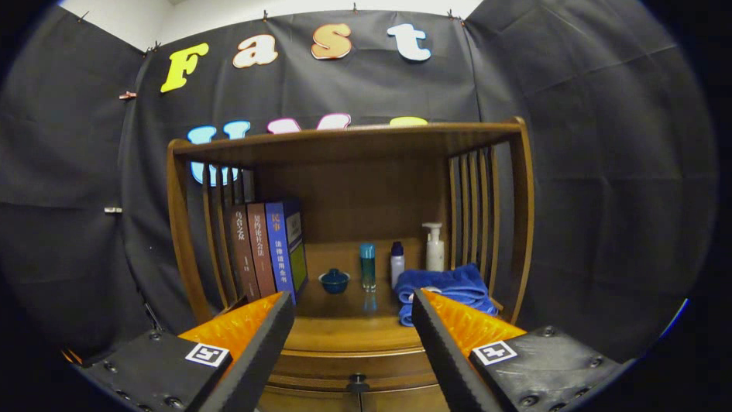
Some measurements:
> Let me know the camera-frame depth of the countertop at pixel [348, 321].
Around 18.4 in
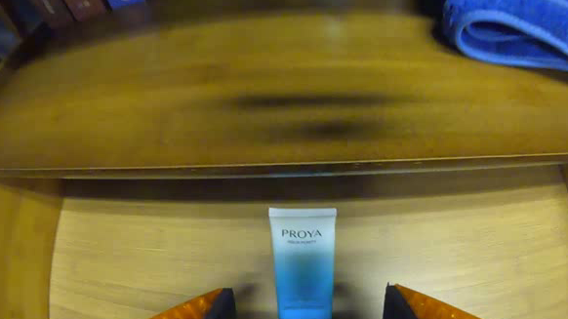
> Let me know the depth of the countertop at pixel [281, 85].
Around 6.0 in
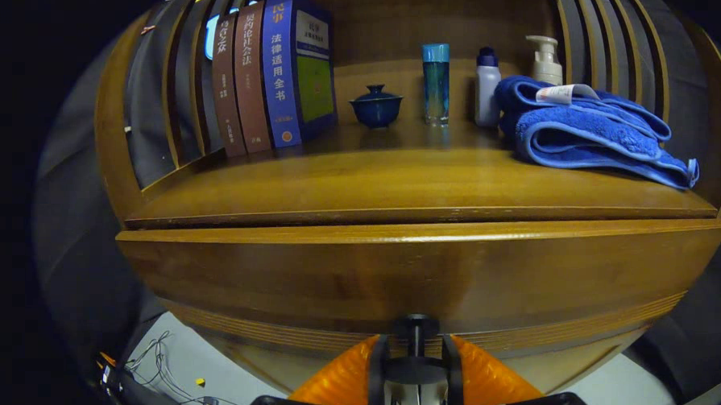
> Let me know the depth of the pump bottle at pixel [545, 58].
Around 10.1 in
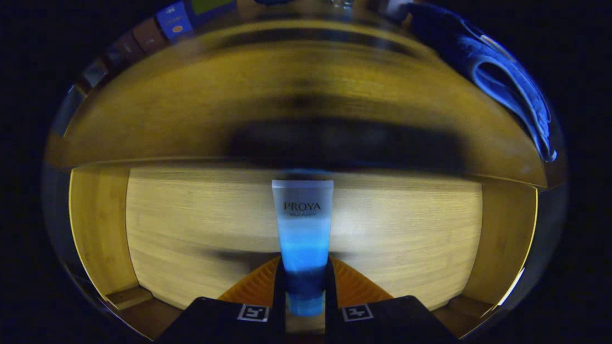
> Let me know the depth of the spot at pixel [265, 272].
Around 4.1 in
